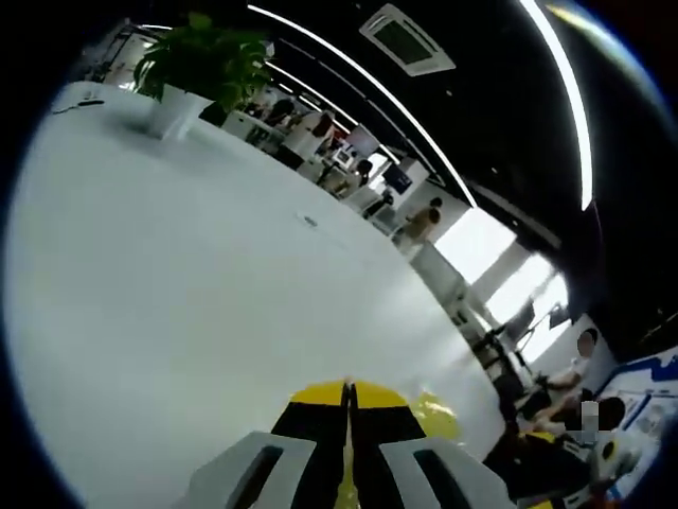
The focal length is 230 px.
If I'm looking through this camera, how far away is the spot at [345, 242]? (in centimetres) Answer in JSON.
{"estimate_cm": 61.9}

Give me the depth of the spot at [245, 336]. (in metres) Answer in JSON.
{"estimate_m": 0.180}

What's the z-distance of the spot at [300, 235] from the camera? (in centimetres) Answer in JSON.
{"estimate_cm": 43.2}

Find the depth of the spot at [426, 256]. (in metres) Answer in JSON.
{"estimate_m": 1.568}

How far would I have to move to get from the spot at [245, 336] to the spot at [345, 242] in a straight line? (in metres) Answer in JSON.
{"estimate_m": 0.471}

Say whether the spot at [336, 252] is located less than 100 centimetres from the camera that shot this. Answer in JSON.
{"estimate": true}

